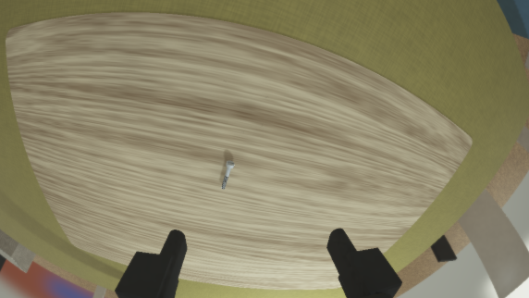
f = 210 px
Prompt: In your own frame, how far and which ways do you need to move to touch the bolt @ (227, 172), in m? Return JSON. Positive means left and down and forward.
Response: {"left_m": 0.024, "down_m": -0.013, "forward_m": 0.087}

Prompt: Figure out if the end effector must move up or down in its own image frame to point at the spot at pixel (6, 144). Return JSON.
Response: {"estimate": "up"}

Prompt: I need to line up with the spot at pixel (437, 192). How far sideways, in m? Return JSON. Count left as positive.
Response: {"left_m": -0.289}

Prompt: find the forward offset of the spot at pixel (302, 226) from the fingertips along the gripper's axis
(Unit: m) Return JSON.
Response: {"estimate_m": 0.119}

